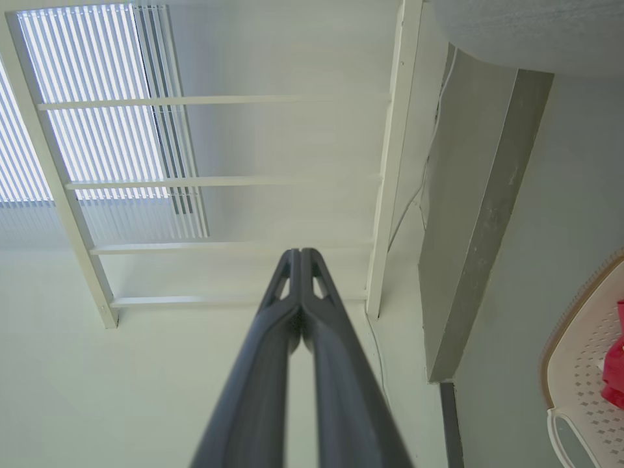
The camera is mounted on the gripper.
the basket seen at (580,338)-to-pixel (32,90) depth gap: 0.22 m
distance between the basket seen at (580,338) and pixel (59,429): 1.23 m
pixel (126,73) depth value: 0.69 m
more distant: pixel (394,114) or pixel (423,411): Pixel (423,411)
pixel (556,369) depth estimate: 0.43 m
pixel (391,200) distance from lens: 0.81 m
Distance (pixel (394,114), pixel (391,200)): 0.21 m
